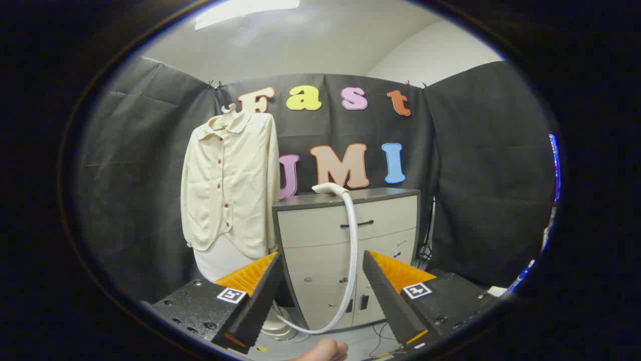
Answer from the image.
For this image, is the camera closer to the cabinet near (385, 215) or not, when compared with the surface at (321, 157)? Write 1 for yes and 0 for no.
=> 1
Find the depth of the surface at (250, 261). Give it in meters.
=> around 0.474 meters
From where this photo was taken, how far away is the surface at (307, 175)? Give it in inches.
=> around 38.2 inches
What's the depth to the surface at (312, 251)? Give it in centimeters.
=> around 51.6 centimeters
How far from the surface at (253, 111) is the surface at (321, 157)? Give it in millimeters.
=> around 583 millimeters
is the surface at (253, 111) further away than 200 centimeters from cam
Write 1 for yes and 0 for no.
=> 0
